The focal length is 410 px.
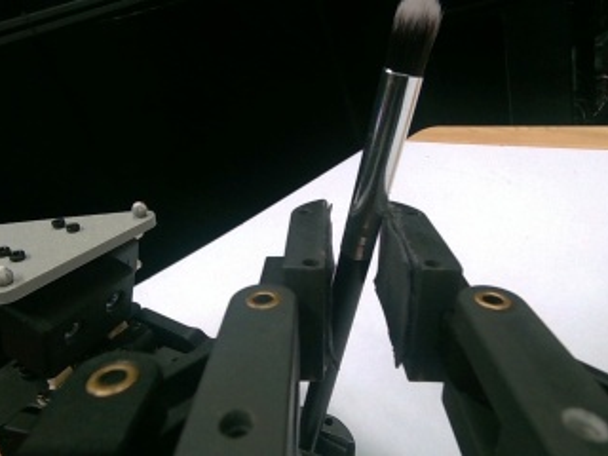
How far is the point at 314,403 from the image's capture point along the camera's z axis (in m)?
0.12

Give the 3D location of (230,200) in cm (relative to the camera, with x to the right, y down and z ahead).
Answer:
(-19.9, -7.6, 114.5)

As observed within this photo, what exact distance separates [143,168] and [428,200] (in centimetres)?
76.1

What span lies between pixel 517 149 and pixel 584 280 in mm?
220

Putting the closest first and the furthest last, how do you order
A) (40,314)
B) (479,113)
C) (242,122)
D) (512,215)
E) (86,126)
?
1. (40,314)
2. (512,215)
3. (86,126)
4. (242,122)
5. (479,113)

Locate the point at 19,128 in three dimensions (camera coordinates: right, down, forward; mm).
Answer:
(-538, -190, 804)

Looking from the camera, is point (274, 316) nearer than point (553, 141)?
Yes

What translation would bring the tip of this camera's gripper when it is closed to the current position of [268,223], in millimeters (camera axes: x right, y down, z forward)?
(-54, -12, 373)

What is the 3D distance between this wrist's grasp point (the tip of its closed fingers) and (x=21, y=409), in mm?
134

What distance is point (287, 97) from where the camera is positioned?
1227 mm

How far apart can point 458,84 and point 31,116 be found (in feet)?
3.91

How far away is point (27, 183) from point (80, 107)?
7.23 inches

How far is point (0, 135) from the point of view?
2.583 feet

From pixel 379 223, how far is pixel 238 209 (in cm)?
109.6

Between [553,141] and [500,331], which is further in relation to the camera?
[553,141]

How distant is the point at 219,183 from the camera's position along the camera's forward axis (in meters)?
1.11

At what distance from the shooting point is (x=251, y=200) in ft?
3.92

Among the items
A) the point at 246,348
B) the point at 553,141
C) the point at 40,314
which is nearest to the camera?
the point at 246,348

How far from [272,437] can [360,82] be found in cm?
146.3

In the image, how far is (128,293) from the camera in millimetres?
178

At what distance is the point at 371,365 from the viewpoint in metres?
0.25

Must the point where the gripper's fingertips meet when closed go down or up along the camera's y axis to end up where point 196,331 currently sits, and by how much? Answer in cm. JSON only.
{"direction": "down", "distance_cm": 4.0}

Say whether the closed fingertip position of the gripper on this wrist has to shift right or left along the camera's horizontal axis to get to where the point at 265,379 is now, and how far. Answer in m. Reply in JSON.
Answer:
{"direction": "left", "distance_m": 0.019}

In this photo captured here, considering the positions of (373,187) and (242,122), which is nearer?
(373,187)

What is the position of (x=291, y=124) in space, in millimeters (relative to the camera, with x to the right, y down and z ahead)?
(-35, -312, 1250)

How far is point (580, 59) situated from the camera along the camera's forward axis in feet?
4.73

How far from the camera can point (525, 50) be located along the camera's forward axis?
1.21m
